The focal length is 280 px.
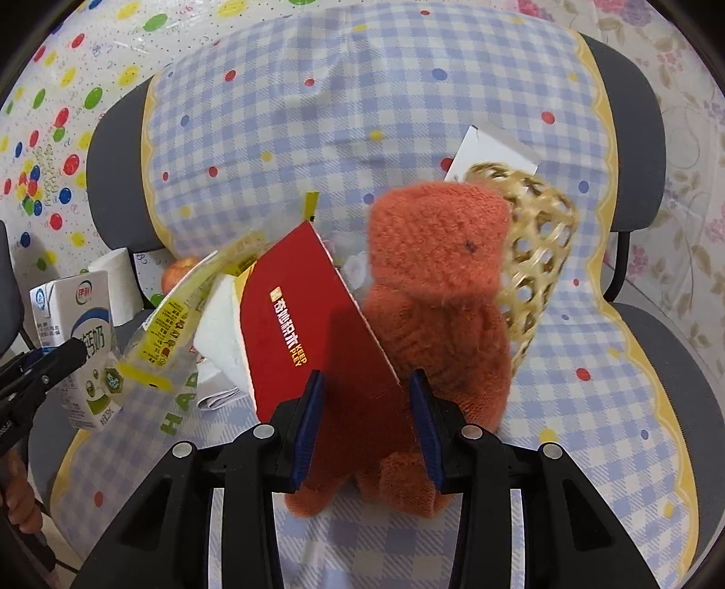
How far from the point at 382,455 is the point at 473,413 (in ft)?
0.138

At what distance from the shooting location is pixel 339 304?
129 mm

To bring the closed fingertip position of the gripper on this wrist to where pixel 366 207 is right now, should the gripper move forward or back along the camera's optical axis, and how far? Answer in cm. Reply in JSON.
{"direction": "forward", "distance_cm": 14.5}

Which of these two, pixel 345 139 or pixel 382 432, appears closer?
pixel 382 432

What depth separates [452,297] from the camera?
0.275 feet

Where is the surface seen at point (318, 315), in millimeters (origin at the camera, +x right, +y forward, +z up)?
(-22, 133, -3)

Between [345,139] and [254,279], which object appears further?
[345,139]

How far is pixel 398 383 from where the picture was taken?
103 millimetres

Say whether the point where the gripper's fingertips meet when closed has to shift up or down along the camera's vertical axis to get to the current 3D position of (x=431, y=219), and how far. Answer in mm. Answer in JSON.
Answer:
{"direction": "up", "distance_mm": 64}

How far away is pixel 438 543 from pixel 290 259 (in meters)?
0.182

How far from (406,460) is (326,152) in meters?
0.261

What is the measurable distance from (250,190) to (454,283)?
25.7cm

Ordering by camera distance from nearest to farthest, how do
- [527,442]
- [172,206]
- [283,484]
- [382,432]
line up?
[283,484] < [382,432] < [527,442] < [172,206]

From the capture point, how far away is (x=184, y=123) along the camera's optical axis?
22.1 cm

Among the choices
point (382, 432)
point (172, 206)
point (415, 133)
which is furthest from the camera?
point (172, 206)

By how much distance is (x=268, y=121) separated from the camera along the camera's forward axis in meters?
0.218

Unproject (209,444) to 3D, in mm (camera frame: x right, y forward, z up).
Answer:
(-109, 156, -95)

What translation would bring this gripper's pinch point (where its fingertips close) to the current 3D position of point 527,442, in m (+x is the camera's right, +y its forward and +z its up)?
(0.106, 0.018, -0.052)

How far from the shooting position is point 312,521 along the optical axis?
116 mm

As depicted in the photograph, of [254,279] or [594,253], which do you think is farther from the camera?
[594,253]

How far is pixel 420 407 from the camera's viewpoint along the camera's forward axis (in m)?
0.090

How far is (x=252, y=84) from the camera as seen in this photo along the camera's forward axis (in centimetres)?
19.9

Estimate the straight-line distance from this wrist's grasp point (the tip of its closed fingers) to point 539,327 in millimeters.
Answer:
201

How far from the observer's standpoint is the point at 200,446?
0.510 ft

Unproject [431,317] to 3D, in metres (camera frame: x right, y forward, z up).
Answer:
(0.023, 0.094, -0.003)

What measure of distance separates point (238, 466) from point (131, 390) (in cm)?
26.5

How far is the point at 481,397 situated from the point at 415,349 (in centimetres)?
3.2
